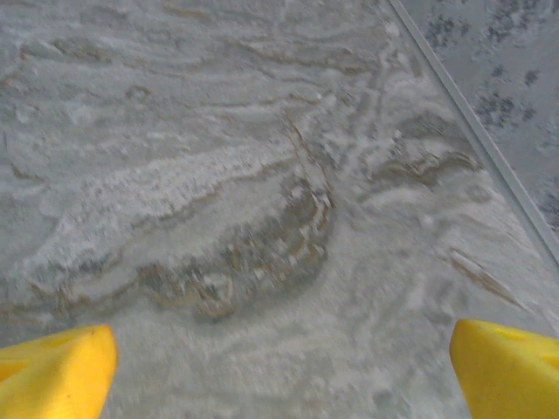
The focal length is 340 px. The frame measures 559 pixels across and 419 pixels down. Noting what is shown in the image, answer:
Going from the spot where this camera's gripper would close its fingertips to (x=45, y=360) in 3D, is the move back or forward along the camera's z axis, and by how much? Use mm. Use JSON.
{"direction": "back", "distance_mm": 22}

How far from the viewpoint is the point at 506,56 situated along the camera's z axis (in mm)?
303

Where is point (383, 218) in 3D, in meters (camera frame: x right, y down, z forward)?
(0.064, 0.005, 0.212)

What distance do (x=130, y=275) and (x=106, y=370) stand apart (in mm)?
80

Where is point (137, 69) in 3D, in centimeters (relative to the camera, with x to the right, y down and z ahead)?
(-9.6, -9.4, 22.7)

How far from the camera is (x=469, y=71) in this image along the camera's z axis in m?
0.335

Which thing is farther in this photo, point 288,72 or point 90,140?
point 288,72

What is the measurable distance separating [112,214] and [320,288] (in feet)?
0.384

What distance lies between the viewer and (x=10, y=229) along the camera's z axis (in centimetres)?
16.4

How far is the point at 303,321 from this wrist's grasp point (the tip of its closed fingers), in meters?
0.083

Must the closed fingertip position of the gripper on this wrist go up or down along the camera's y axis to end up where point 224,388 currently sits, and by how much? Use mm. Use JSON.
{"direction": "down", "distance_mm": 45}

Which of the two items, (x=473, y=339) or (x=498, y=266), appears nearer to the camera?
(x=473, y=339)

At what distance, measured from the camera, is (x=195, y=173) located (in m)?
0.199

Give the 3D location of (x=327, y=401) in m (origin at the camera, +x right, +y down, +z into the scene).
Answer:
(0.022, 0.089, 0.158)

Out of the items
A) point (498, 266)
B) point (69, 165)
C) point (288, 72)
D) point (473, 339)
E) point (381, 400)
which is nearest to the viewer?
point (473, 339)

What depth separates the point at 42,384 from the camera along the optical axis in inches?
2.67

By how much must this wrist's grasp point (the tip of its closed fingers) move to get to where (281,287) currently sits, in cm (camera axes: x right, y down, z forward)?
(-0.1, 0.5, 8.5)

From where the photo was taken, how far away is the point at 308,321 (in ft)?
0.569

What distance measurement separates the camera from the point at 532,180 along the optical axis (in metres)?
0.291

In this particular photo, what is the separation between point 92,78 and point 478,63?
0.336 m

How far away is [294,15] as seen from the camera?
0.951ft

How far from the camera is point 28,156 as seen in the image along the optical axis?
183 mm

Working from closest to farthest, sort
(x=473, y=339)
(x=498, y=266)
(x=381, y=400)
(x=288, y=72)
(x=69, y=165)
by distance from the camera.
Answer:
1. (x=473, y=339)
2. (x=381, y=400)
3. (x=69, y=165)
4. (x=498, y=266)
5. (x=288, y=72)

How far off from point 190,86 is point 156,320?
15.2 cm

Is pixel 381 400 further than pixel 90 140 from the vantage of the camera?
No

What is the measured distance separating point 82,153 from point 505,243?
267 millimetres

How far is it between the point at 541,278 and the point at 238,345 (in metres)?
0.196
